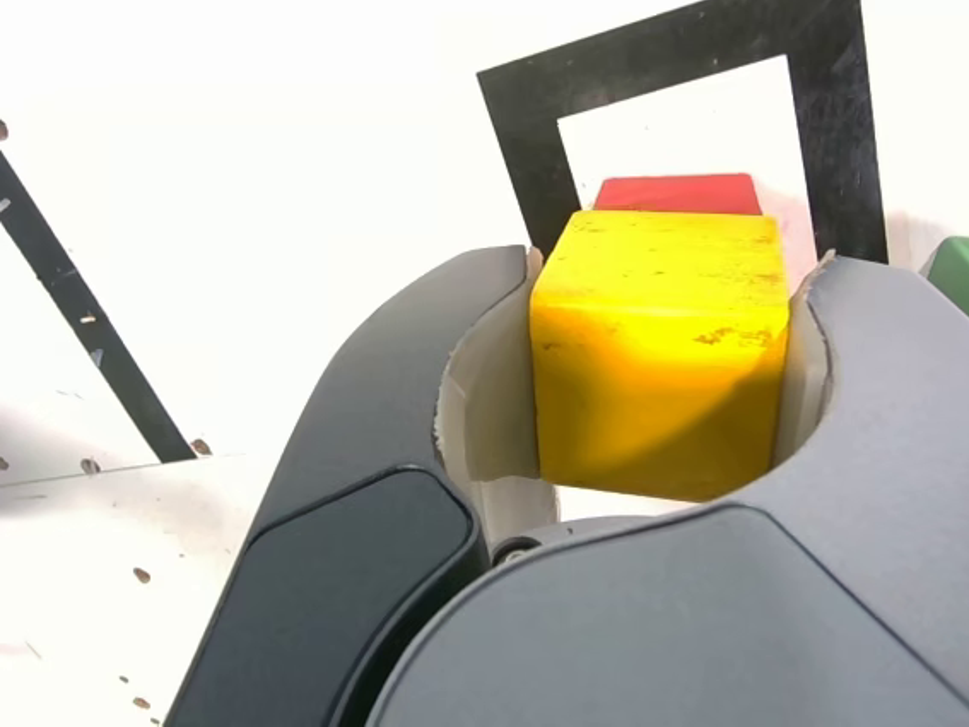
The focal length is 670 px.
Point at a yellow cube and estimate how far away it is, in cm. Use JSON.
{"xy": [658, 308], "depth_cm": 9.9}
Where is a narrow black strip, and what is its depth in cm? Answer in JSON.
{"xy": [28, 230], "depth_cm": 23.9}
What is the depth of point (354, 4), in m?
0.181
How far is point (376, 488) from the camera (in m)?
0.072
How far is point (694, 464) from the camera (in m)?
0.108
